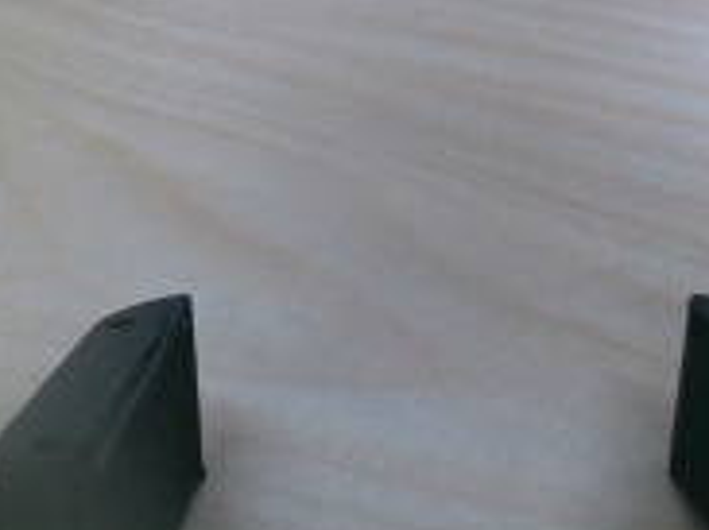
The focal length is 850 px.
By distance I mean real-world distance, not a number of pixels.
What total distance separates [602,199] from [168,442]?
79mm

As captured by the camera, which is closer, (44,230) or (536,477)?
(536,477)

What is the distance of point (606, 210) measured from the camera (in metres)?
0.13

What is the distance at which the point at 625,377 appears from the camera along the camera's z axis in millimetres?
114

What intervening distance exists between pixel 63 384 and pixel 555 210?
81mm

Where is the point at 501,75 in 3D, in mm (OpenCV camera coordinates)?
(25, -32, 145)

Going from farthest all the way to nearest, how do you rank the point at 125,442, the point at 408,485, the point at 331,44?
the point at 331,44, the point at 408,485, the point at 125,442

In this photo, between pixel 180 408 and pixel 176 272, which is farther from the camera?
pixel 176 272

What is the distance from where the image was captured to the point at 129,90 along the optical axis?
0.14 m

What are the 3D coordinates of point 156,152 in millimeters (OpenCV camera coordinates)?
(-32, -18, 137)

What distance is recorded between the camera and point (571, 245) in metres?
0.13

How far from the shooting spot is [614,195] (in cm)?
13.1

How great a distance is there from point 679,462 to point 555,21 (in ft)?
0.27

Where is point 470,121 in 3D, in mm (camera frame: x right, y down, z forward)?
(19, -23, 139)

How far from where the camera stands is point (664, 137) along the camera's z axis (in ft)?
0.45

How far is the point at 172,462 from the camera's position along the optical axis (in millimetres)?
84

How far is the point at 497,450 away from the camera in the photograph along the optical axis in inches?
4.27

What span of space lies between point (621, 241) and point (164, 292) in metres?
0.07

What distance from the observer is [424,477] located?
10.7 centimetres

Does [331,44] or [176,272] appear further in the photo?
[331,44]

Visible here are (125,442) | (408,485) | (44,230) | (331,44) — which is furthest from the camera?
(331,44)

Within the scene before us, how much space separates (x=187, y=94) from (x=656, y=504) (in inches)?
3.81

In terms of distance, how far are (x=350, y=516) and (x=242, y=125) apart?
6.7 centimetres
